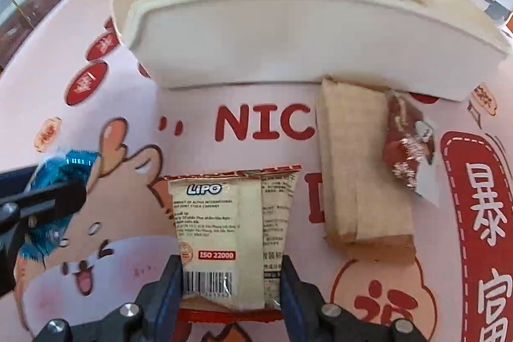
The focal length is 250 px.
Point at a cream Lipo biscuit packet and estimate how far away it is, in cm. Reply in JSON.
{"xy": [233, 232], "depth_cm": 10.7}
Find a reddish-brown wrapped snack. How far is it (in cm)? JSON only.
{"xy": [407, 142], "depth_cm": 12.2}
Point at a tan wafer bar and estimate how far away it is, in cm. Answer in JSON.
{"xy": [357, 167], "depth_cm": 13.3}
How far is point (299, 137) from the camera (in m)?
0.16
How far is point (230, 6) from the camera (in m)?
0.11
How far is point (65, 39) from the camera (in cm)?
27.7
